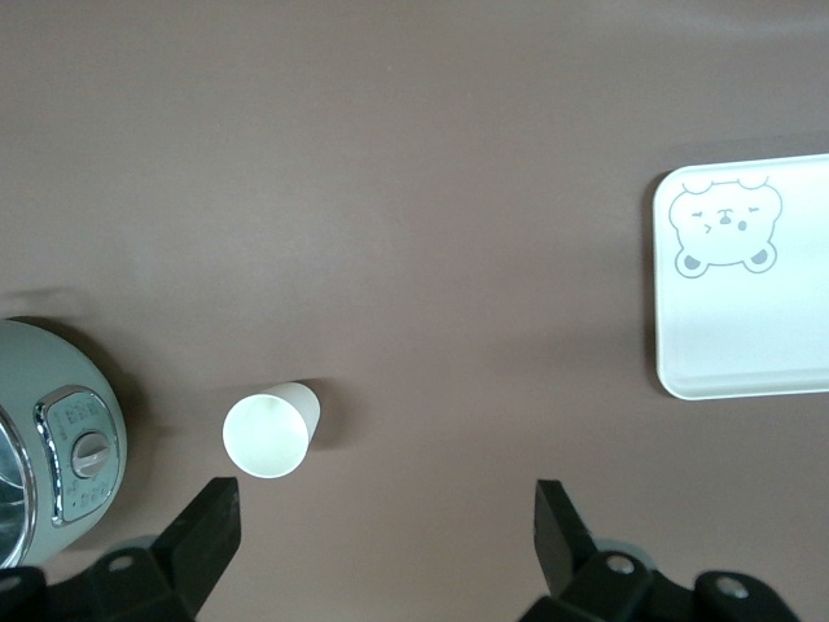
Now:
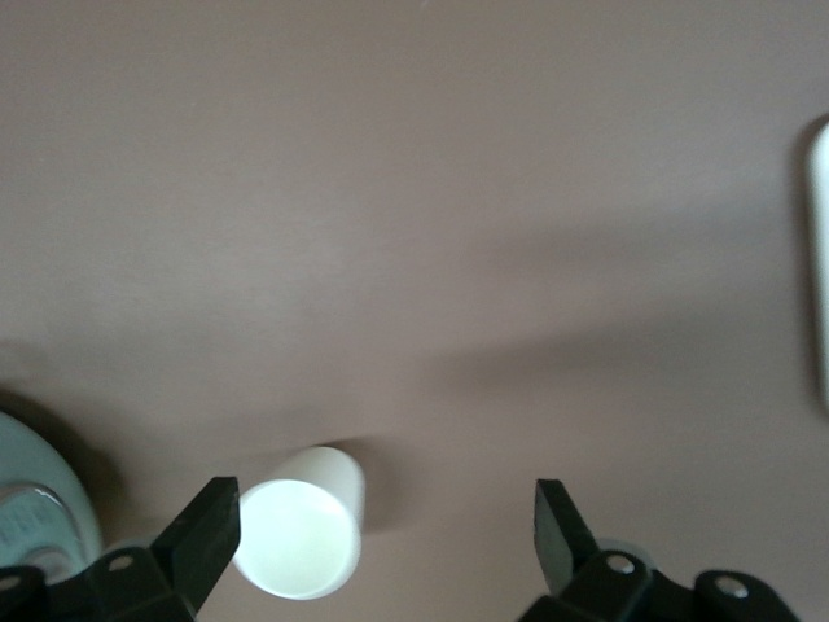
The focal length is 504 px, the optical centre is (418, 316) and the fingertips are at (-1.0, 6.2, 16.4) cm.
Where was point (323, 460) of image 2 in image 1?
[293, 389]
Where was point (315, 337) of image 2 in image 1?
[295, 302]
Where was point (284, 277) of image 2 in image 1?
[275, 257]
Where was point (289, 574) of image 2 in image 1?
[258, 461]
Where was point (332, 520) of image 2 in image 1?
[293, 426]
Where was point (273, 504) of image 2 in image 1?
[253, 410]
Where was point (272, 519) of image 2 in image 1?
[251, 421]
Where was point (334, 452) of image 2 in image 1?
[302, 387]
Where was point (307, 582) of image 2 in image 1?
[270, 469]
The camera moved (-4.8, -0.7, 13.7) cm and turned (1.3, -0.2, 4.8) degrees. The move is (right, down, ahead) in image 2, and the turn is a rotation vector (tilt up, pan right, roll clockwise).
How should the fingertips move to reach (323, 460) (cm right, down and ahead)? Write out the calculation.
Same point in image 1: (293, 389)
Lens distortion: small
Corrected for the turn = (293, 389) rotated by (-1.3, 0.2, -4.8) degrees = (301, 411)
Parallax in y = 411 - 460 = -49 px
Pixels from centre = 411 - 316 = 95 px
Depth = (focal length * move down - pixels from centre * move ahead) / parallax = (504 * (-0.7) - 95 * 13.7) / (-49) = (-352.8 - 1301.5) / (-49) = -1654.3 / (-49) = 33.8 cm
Right of the camera = (x - centre x) * depth / focal length = (323 - 418) * 33.8 / 504 = -6.4 cm
Down from the camera = (y - centre y) * depth / focal length = (460 - 316) * 33.8 / 504 = 9.7 cm
Offset = (right, down, depth) - fingertips = (-6.4, 9.7, 33.8) - (-1.0, 6.2, 16.4) = (-5.4, 3.5, 17.4) cm
If I closed now, would that point be between the fingertips? no
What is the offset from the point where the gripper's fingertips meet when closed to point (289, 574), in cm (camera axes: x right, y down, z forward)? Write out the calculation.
Same point in image 1: (258, 461)
Lens distortion: small
Corrected for the turn = (258, 461) rotated by (-1.3, 0.2, -4.8) degrees = (272, 486)
Parallax in y = 486 - 574 = -88 px
Pixels from centre = 486 - 316 = 170 px
Depth = (focal length * move down - pixels from centre * move ahead) / parallax = (504 * (-0.7) - 170 * 13.7) / (-88) = (-352.8 - 2329) / (-88) = -2681.8 / (-88) = 30.5 cm
Right of the camera ~ -7.9 cm
Down from the camera ~ 15.8 cm
Offset = (right, down, depth) - fingertips = (-7.9, 15.8, 30.5) - (-1.0, 6.2, 16.4) = (-6.9, 9.6, 14.1) cm
If I closed now, would that point be between the fingertips? no
